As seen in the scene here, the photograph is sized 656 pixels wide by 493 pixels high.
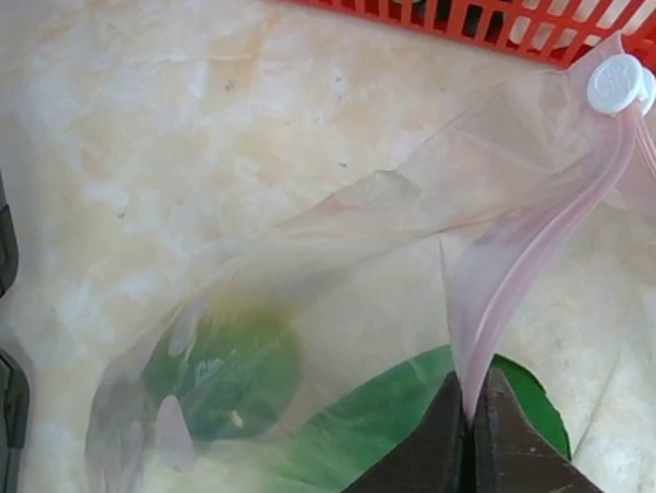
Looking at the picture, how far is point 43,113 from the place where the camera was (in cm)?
46.2

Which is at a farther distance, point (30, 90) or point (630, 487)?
point (30, 90)

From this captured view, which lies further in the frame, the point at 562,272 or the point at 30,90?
the point at 30,90

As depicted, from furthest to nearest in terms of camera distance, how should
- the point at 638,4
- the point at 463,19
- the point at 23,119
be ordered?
the point at 23,119 → the point at 463,19 → the point at 638,4

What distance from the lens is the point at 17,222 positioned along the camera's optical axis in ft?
1.46

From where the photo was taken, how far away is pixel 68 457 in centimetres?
40.8

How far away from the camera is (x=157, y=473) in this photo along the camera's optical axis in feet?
1.33

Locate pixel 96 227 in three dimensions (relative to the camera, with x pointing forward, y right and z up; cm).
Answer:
(44.2, -12.8, 1.0)

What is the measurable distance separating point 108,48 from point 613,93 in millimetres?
375

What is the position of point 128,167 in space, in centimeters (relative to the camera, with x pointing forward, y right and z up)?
(45.2, -11.3, 4.5)

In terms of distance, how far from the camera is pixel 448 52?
471mm

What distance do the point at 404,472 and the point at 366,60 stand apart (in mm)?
408

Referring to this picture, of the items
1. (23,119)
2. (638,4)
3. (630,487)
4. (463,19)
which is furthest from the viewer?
(23,119)

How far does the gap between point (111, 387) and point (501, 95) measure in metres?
0.29

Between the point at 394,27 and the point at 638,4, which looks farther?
the point at 394,27

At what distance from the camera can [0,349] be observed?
0.39 m

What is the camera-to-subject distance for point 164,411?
414 millimetres

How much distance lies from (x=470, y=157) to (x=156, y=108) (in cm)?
19.2

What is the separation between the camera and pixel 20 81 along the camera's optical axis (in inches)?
18.37

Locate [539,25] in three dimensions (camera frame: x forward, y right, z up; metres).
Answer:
(0.415, 0.125, 0.131)

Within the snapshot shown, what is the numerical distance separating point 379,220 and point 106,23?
20.4cm

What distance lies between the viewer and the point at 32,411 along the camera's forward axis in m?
0.41

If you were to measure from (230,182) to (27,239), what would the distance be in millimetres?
114
